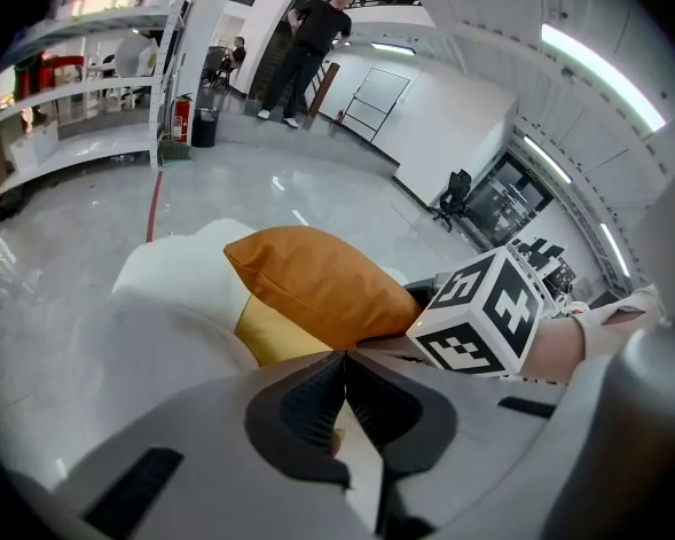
Of point x=422, y=198 and point x=476, y=248, the one with the larger depth is point x=476, y=248.
Measured from the camera, point x=236, y=177 is 1.08 metres away.
Straight-line distance, point x=268, y=345 to point x=457, y=237: 3.78 metres.
Point x=334, y=289 and point x=268, y=345 differ in depth, and the closer of them is point x=334, y=289.
Out of point x=399, y=244 and point x=457, y=237, the one further from the camera is point x=457, y=237.
Measured in 3D, the distance from point x=476, y=248 to point x=236, y=177 is 4.74 metres.
